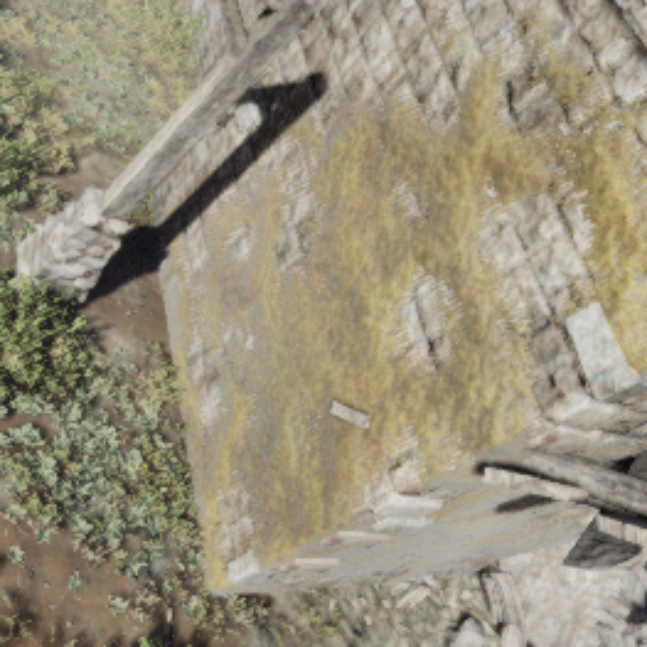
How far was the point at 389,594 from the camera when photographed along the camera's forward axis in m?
10.8

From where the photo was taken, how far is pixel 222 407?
9.52m

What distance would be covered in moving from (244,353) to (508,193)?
385 centimetres

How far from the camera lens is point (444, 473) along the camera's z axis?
7.01m

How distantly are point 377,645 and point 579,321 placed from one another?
5882mm

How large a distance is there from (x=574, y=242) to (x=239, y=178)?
201 inches

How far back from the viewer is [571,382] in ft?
20.3

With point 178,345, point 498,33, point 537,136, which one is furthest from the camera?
point 178,345

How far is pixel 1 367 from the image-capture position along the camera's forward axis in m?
8.96

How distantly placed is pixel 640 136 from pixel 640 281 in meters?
1.18

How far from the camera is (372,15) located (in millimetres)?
8840

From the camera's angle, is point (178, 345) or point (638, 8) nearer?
point (638, 8)

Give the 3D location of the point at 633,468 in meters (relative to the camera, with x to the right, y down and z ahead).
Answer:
(2.88, 1.32, 7.40)

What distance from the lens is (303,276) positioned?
8.87 meters

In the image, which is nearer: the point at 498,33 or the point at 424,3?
the point at 498,33

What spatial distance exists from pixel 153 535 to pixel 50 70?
7.75 metres

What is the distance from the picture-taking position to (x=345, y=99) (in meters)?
8.90

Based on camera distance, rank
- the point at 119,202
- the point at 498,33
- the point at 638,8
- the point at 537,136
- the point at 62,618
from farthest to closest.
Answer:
the point at 119,202 > the point at 62,618 > the point at 498,33 > the point at 537,136 > the point at 638,8

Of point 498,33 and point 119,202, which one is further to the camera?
point 119,202

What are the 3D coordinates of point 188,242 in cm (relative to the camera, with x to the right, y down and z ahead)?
(-188, -116, 1088)

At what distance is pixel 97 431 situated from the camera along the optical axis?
923 centimetres

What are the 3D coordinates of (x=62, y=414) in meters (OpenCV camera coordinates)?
(-3.00, 1.02, 9.11)

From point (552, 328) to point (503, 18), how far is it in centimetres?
312
